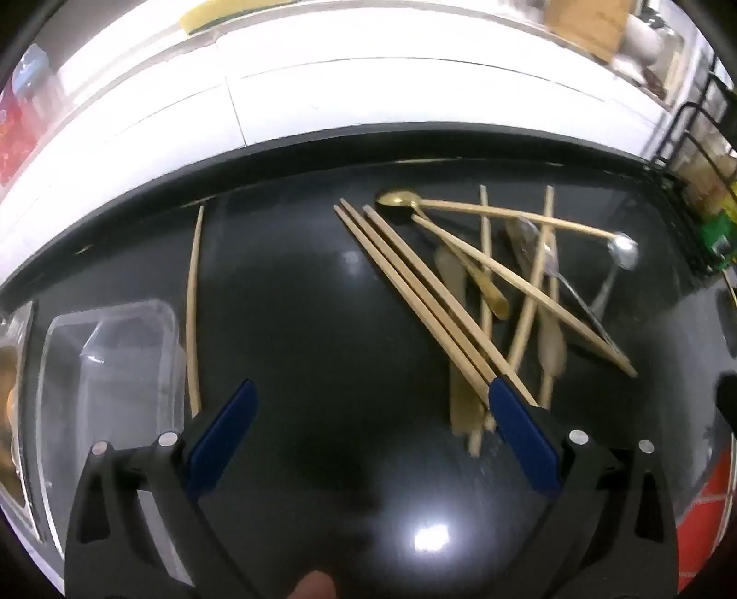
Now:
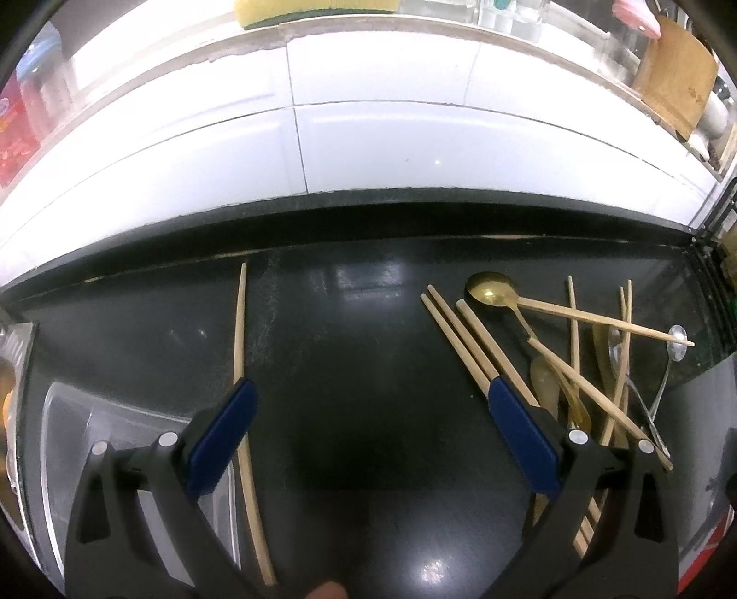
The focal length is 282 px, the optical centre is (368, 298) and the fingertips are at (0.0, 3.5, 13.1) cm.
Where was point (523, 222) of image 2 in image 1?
[435, 147]
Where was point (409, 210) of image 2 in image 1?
[326, 147]
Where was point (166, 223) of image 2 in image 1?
[142, 187]
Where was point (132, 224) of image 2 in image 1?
[116, 194]
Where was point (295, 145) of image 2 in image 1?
[232, 111]
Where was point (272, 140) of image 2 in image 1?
[215, 109]
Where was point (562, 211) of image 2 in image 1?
[470, 133]
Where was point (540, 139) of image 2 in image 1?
[434, 73]
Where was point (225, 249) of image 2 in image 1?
[188, 200]
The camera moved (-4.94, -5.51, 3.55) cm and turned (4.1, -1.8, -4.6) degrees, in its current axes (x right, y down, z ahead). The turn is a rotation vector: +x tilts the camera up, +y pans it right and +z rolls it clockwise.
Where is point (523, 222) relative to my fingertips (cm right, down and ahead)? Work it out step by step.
Same point in image 1: (435, 147)
Lens distortion: too large to triangulate
Depth ≈ 18.9 cm
Right of the camera ≈ 12.0 cm
Down from the camera ≈ -5.9 cm
From the fingertips = (right, down, depth) − fingertips = (12.0, -5.9, 18.9) − (0.0, 3.5, 13.1) = (12.0, -9.4, 5.8) cm
Is that point where the fingertips would close? no
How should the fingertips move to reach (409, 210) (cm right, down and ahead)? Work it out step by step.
Same point in image 1: (326, 147)
Lens distortion: too large to triangulate
Depth ≈ 18.5 cm
Right of the camera ≈ 2.8 cm
Down from the camera ≈ -6.0 cm
From the fingertips = (right, down, depth) − fingertips = (2.8, -6.0, 18.5) − (0.0, 3.5, 13.1) = (2.8, -9.5, 5.4) cm
Is that point where the fingertips would close? no
